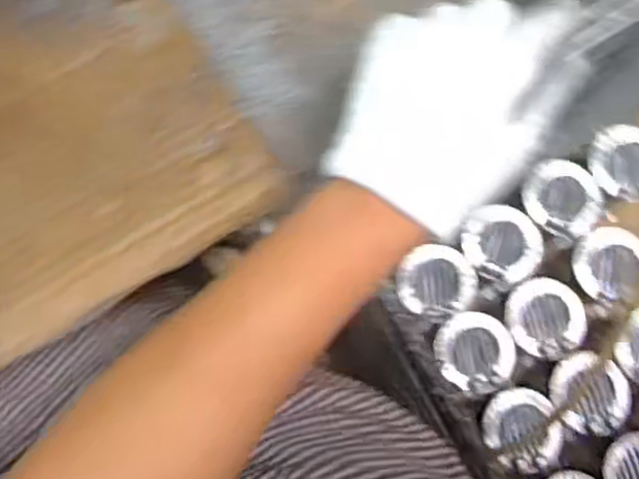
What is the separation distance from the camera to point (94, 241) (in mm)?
446

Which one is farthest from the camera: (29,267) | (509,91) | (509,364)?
(509,364)

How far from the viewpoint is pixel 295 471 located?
52.1cm

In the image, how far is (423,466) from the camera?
0.597 metres

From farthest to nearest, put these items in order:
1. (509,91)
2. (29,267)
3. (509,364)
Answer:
(509,364) > (29,267) > (509,91)

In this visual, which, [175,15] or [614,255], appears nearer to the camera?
[175,15]

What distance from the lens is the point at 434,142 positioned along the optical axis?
1.155ft

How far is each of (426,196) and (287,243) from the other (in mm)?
69

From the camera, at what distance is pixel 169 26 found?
463mm

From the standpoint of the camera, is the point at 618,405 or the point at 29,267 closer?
the point at 29,267

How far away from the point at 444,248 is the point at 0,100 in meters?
0.563

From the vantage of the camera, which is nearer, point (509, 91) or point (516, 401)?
point (509, 91)

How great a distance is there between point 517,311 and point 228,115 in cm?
54.0

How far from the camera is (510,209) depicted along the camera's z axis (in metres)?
0.888

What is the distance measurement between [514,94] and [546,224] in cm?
58.4

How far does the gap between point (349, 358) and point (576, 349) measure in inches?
12.42

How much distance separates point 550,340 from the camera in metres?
0.882

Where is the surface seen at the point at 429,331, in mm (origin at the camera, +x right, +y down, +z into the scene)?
(135, 112, 924)

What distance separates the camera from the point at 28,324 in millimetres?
438

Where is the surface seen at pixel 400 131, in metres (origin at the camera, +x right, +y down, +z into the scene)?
(0.039, -0.052, 0.357)

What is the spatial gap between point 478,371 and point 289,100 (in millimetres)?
525

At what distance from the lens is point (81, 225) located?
44.6cm

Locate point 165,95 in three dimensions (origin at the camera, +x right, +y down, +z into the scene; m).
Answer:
(-0.093, -0.087, 0.455)
